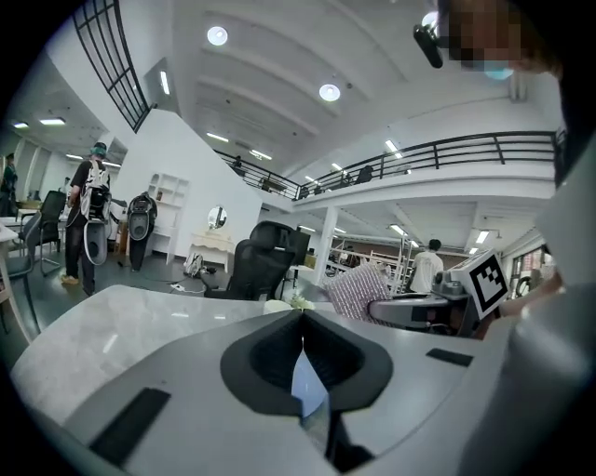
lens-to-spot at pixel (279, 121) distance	4.00 m
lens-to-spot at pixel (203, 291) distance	1.91 m
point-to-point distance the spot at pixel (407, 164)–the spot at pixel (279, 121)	4.27 m
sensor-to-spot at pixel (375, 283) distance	0.19 m
